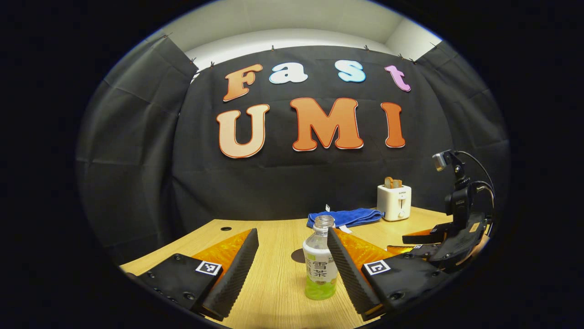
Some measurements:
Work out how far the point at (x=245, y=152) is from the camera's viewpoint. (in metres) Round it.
0.72 metres.
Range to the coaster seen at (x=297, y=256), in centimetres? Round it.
Looks like 37 centimetres.
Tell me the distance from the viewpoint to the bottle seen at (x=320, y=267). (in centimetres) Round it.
It's 16 centimetres away.
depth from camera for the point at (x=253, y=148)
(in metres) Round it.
I'd estimate 0.72 metres.
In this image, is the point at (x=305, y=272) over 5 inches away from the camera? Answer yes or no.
Yes.
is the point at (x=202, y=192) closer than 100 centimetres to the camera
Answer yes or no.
Yes.
